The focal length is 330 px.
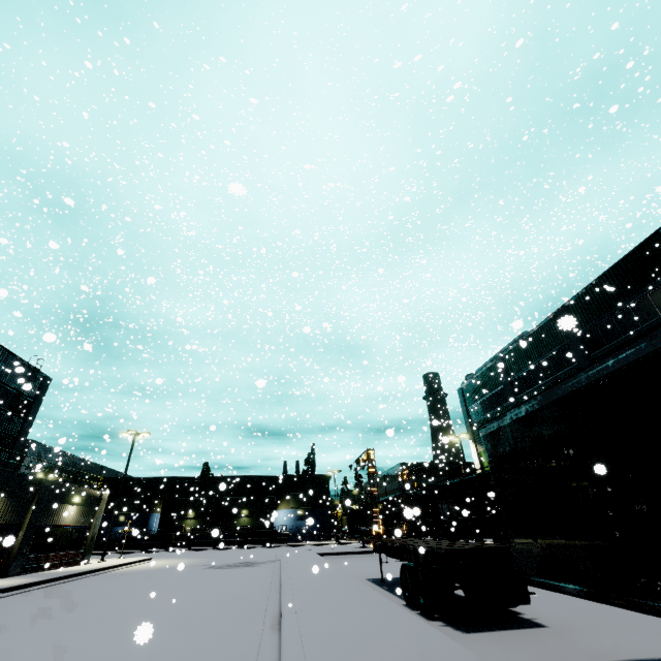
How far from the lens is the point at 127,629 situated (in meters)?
8.02

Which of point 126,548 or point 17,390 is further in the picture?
point 126,548

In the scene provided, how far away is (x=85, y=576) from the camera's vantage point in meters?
18.7

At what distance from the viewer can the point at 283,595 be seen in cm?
976

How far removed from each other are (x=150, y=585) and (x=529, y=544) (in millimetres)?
16896

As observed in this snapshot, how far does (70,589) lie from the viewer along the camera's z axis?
1474cm

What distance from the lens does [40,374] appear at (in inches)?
1209

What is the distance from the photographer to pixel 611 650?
6.28 meters

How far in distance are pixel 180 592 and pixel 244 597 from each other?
339 cm

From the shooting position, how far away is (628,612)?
811 centimetres

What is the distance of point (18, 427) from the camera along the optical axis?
2834 cm

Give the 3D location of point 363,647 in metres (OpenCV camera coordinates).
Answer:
(0.53, 5.16, 5.38)

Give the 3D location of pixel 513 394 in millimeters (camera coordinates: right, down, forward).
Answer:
(15861, 5495, 28594)

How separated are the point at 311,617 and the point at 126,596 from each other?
962 centimetres

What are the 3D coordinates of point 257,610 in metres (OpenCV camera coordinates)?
(-2.08, 8.01, 9.44)

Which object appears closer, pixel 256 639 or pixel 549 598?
pixel 256 639

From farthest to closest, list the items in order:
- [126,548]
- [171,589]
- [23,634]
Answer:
[126,548] → [171,589] → [23,634]

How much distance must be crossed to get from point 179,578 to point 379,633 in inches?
612

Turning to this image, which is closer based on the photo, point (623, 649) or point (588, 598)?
point (588, 598)

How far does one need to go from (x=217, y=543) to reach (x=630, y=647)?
52.1 meters

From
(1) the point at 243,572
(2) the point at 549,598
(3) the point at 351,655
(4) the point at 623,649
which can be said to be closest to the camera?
(3) the point at 351,655

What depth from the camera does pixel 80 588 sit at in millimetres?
14953

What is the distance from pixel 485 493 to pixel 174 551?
40.5 m
